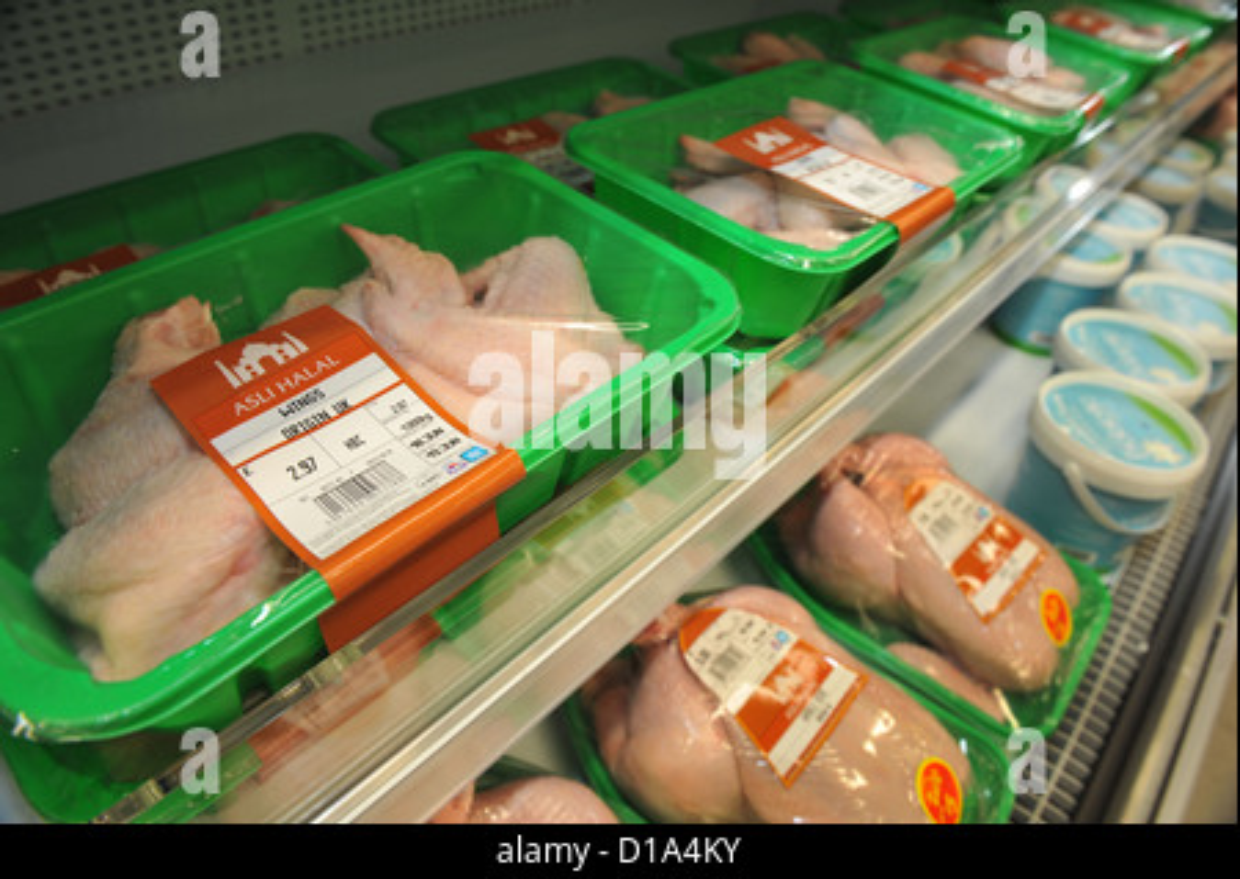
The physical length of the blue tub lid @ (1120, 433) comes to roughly 11 cm.
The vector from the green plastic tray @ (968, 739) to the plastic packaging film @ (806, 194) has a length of 30 cm.
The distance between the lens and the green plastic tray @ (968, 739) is 53 cm.
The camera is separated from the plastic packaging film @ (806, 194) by 48 cm.
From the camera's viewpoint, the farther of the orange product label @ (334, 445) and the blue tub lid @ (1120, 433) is the blue tub lid.
